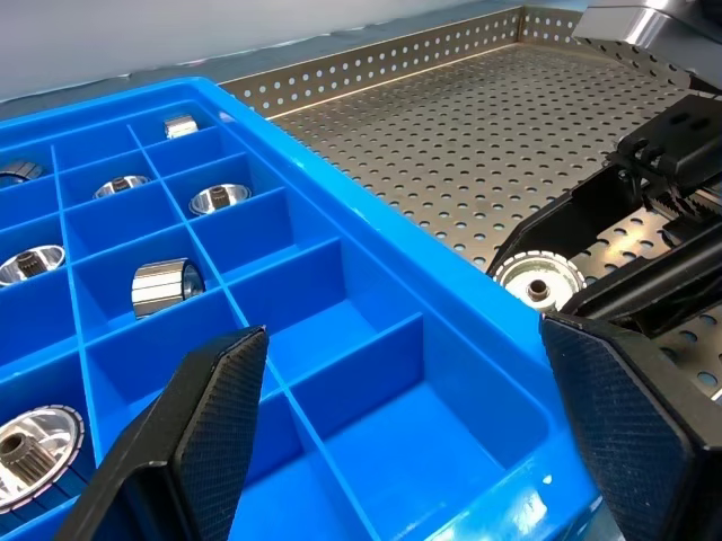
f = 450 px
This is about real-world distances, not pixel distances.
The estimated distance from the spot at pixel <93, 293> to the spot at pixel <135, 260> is 2.2 centimeters.
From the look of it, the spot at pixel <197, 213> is 22.4 centimeters from the camera.
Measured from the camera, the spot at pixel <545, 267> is 17.0 centimeters away.
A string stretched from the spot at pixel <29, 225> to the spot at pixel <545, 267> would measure 22.6 centimeters.
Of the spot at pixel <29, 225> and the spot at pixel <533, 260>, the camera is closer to the spot at pixel <533, 260>.
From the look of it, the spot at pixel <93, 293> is 18.5 centimeters from the camera.
